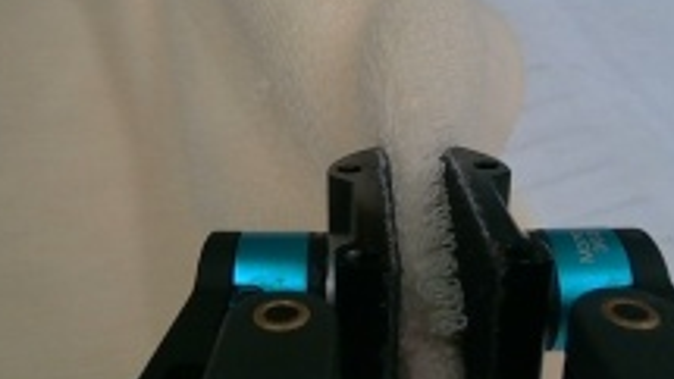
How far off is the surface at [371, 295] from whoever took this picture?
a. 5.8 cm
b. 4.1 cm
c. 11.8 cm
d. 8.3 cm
d. 8.3 cm
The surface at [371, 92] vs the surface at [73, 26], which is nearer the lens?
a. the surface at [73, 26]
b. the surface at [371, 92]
b. the surface at [371, 92]
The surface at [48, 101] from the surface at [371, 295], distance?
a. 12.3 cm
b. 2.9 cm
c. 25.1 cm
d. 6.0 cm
c. 25.1 cm
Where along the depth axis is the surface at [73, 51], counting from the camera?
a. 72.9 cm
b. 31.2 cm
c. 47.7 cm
b. 31.2 cm
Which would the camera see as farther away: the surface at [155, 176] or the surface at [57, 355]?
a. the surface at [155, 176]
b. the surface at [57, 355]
a. the surface at [155, 176]
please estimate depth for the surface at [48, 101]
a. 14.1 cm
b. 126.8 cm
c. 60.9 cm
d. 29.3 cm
d. 29.3 cm
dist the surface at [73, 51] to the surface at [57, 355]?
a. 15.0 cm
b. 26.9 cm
a. 15.0 cm
